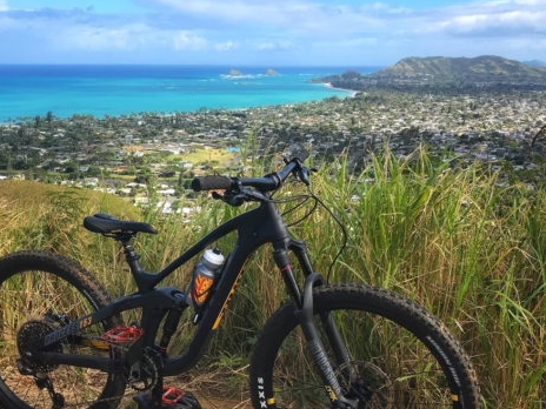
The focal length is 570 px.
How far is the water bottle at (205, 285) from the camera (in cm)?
248.2
